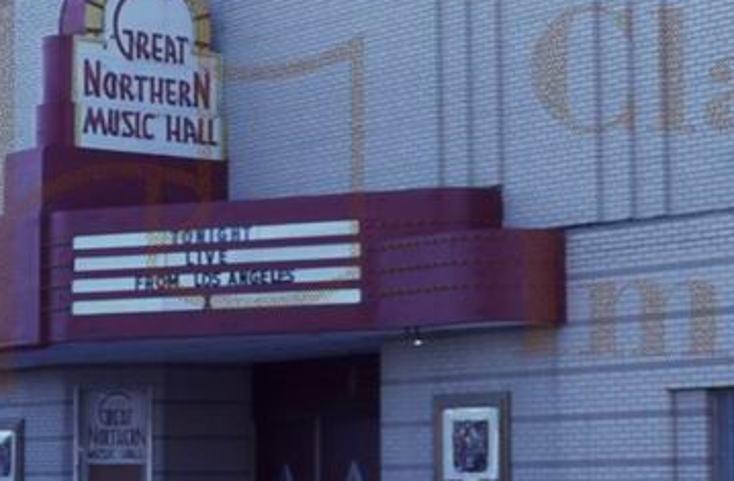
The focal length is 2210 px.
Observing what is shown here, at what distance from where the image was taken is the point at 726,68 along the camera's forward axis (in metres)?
23.8

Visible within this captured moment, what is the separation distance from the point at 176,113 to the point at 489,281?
6.33 m

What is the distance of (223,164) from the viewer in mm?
29855

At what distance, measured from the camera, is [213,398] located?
103 ft

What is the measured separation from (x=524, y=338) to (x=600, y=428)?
1.52m

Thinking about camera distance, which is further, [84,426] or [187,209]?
[84,426]

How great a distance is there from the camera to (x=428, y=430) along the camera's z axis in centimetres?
2633

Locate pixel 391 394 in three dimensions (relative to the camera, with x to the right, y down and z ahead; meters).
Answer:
(0.30, 1.86, 26.97)

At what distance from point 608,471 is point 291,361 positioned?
25.8ft

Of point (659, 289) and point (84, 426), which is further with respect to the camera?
point (84, 426)

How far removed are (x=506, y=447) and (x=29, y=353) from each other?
277 inches

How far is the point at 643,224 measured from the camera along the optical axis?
24049mm

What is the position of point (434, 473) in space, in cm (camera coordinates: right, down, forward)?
(79, 274, 2608)

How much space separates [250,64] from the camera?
2963 cm

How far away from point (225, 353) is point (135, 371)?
2419mm

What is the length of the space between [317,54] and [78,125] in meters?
3.21

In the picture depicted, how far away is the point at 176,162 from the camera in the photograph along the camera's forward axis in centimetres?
2923

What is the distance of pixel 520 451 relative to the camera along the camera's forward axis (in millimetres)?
25269

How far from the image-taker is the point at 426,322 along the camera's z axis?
2494 cm

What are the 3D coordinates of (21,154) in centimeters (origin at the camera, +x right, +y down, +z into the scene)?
(-443, -110, 2838)
